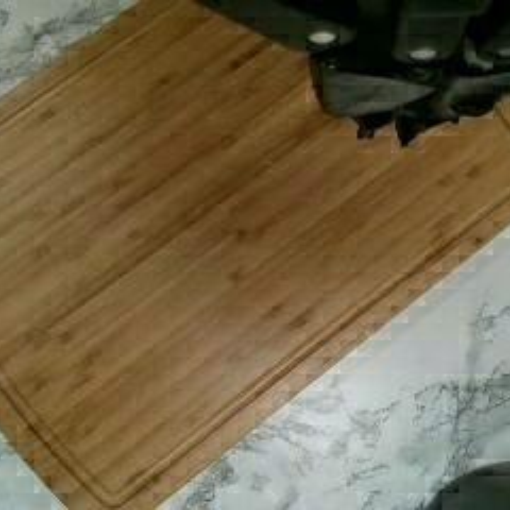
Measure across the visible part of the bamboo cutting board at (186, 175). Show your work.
Actual size ≈ 29.2 cm
Opposite edges: (80, 43), (334, 360)
Apparent size = √((334 − 80)² + (360 − 43)²) = 406 px
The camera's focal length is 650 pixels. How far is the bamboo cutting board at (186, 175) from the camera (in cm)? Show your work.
Depth = focal length × actual size / apparent size = 650 × 29.2 / 406 = 46.7 cm
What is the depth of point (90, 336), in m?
0.443
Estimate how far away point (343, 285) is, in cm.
44.5
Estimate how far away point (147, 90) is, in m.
0.473
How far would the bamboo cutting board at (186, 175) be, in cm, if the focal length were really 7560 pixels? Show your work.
Depth = focal length × actual size / apparent size = 7560 × 29.2 / 406 = 543.7 cm
